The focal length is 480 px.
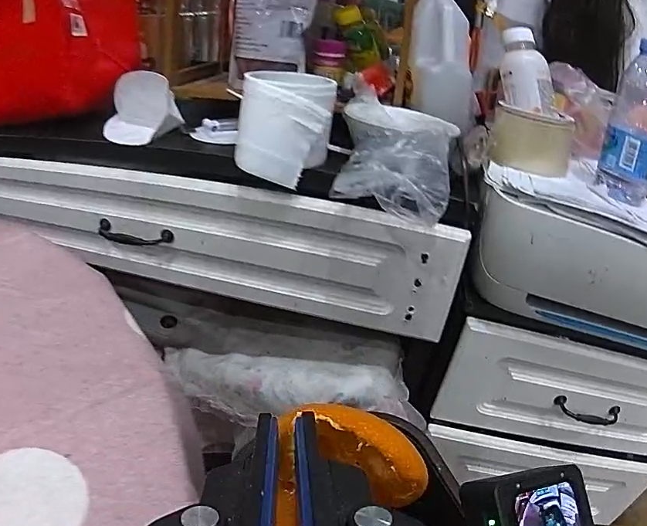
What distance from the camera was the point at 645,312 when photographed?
1.474ft

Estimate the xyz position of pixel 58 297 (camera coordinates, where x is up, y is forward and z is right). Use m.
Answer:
(-0.023, 0.319, -0.200)

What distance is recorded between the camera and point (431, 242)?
497mm

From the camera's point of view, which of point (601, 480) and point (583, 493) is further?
point (601, 480)

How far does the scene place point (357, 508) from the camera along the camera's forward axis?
8.1 cm

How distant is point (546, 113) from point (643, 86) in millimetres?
125

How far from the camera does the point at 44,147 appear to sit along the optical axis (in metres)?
0.56

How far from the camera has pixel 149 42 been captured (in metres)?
0.69

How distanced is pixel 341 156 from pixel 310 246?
0.11 metres

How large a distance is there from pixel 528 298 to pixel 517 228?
4.05 inches

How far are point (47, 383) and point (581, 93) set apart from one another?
67.1cm

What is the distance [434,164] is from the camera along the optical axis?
430 mm

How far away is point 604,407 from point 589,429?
4.8 centimetres

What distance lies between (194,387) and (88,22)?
1.828ft

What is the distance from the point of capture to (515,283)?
491 mm

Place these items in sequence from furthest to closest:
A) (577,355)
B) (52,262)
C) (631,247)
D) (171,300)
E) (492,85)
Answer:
(171,300) > (492,85) > (577,355) > (631,247) > (52,262)

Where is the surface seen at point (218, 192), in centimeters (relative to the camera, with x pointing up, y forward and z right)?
(8.0, 52.1, -11.7)

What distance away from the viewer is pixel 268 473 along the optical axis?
0.09 meters

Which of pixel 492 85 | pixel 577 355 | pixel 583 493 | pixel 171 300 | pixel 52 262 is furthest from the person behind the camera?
pixel 171 300

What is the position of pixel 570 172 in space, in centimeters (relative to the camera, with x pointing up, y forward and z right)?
(11.6, 52.2, 30.5)

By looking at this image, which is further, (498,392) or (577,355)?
(498,392)

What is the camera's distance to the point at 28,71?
53.4cm
